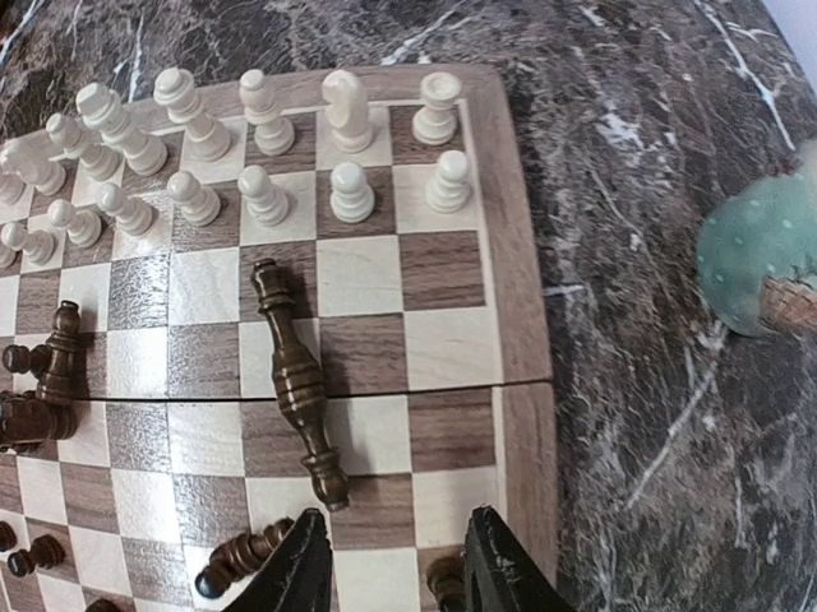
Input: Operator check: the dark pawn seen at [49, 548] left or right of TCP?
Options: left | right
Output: left
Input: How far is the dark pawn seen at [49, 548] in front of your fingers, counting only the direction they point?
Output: 0.9 centimeters
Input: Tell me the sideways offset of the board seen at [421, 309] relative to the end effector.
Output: right: 0.8 centimeters
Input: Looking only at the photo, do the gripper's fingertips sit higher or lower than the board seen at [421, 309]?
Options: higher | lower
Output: lower
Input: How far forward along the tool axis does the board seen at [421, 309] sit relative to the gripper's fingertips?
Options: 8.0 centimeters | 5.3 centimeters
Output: 8.0 centimeters
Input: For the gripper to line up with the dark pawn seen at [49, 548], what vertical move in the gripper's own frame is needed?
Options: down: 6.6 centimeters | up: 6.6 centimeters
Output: down: 6.6 centimeters
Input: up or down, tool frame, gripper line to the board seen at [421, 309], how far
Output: up: 1.8 centimeters
